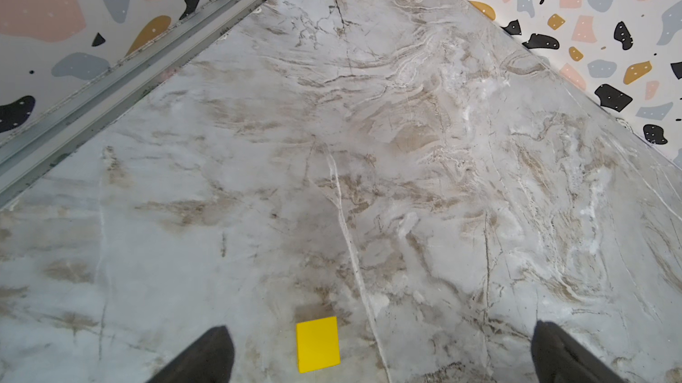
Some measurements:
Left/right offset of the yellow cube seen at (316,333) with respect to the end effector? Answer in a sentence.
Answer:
Measured left/right from the fingertips, the yellow cube seen at (316,333) sits 0.048 metres to the left.
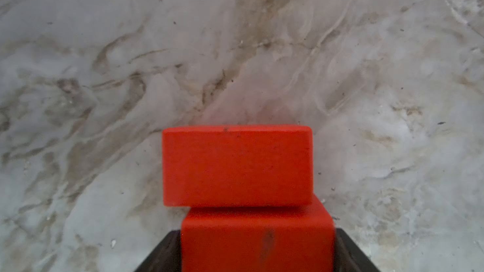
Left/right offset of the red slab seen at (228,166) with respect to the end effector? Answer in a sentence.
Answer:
Measured left/right from the fingertips, the red slab seen at (228,166) sits 0.011 metres to the left.
